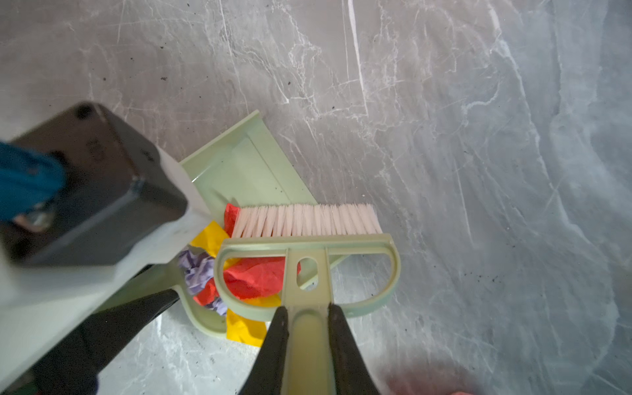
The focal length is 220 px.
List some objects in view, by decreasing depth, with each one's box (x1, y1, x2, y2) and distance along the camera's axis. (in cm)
green dustpan: [98, 111, 317, 337], 18.6 cm
red crumpled paper: [194, 203, 285, 306], 13.9 cm

